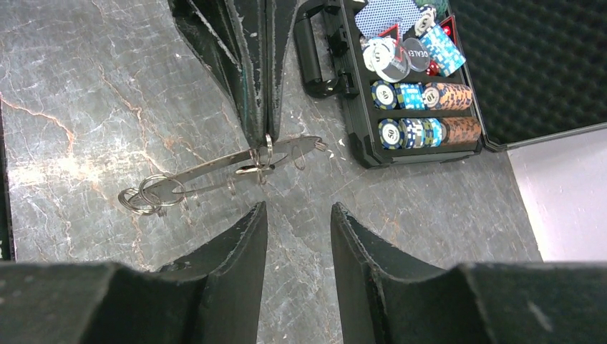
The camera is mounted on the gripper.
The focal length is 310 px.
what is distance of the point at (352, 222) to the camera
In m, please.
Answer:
0.115 m.
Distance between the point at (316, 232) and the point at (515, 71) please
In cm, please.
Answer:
38.8 cm.
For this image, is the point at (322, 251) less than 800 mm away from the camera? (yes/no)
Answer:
Yes.
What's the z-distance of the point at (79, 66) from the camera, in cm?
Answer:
31.2 cm.
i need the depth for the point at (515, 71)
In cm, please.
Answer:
46.2 cm.
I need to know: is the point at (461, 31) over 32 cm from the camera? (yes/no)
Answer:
Yes.
